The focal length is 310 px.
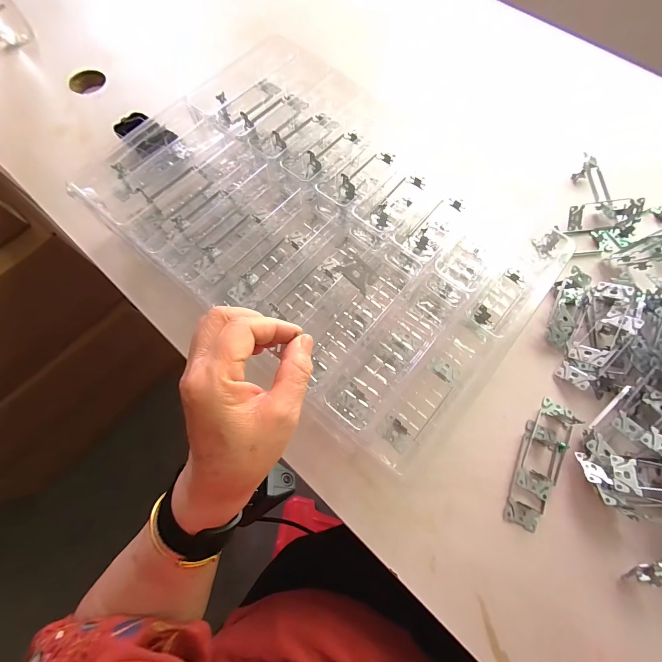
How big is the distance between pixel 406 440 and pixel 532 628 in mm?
202

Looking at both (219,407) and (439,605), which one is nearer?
(219,407)

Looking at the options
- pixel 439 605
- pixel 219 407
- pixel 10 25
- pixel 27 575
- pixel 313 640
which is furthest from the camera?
pixel 27 575

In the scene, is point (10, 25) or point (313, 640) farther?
point (10, 25)

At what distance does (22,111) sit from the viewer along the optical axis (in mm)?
486

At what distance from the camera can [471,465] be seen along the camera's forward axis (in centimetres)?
32.7

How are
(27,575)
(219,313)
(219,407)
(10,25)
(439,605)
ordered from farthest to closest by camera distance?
1. (27,575)
2. (10,25)
3. (439,605)
4. (219,313)
5. (219,407)

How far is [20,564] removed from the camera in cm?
95.5

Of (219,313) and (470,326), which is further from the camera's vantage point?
(470,326)

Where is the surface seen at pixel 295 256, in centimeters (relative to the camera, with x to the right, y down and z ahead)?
(-3.9, -8.1, 33.8)

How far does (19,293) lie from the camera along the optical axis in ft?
1.849

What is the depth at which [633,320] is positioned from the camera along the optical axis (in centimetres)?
35.4

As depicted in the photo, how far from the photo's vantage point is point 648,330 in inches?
15.04

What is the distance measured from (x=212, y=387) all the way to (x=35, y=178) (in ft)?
1.614

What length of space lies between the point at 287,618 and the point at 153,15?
949 millimetres

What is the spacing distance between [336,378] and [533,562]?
263 mm

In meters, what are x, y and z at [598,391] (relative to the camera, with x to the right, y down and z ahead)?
(0.308, 0.070, 0.358)

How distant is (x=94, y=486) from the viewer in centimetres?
101.9

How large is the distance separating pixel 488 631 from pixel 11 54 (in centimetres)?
103.4

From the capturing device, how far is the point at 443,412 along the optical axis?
317 mm

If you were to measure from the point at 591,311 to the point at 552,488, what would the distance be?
221 millimetres

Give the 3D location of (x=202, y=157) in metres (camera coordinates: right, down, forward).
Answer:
(-0.157, -0.213, 0.381)

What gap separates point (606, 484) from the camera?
0.308m
